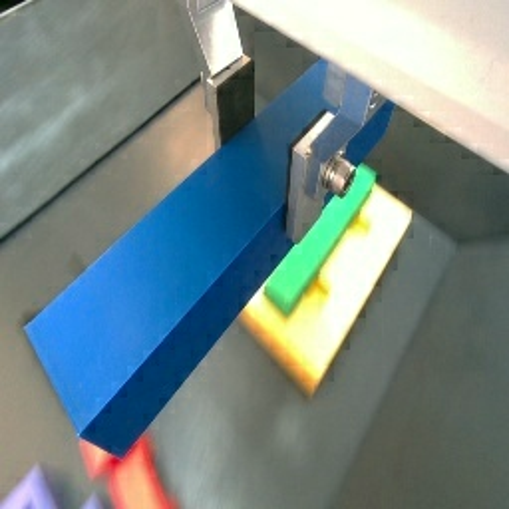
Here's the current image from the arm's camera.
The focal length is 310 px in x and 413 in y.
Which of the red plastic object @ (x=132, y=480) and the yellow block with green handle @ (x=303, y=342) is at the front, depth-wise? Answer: red plastic object
